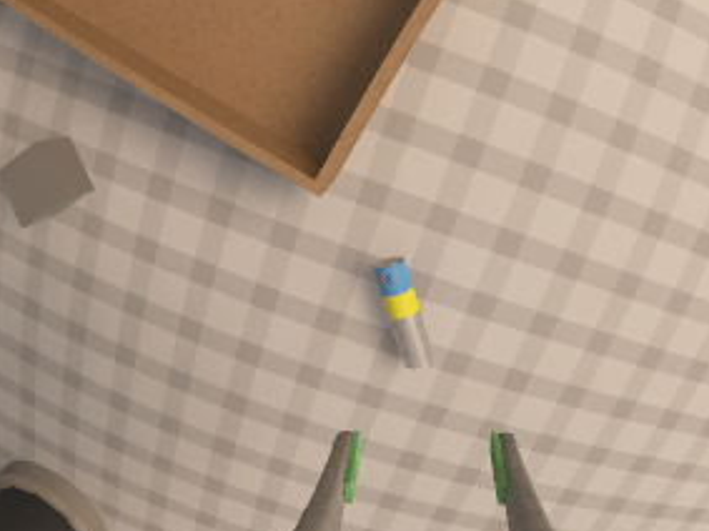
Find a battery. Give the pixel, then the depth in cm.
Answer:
[404, 311], 23.9 cm

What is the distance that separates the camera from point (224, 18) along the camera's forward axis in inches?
8.59

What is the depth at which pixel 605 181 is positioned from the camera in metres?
0.226

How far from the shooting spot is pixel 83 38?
0.632 feet

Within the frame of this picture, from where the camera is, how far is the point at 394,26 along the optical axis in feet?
0.697

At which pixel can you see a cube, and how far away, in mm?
(43, 181), 222 mm

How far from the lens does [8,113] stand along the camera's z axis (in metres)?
0.245

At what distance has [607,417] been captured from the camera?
0.263 meters

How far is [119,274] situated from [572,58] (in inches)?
9.31

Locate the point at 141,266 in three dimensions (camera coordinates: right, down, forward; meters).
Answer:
(-0.105, 0.003, 0.261)

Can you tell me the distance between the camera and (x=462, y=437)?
273 mm

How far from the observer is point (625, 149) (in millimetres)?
221

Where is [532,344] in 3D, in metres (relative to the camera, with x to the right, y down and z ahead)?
(0.083, 0.039, 0.253)

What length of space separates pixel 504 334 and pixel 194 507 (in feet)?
0.689
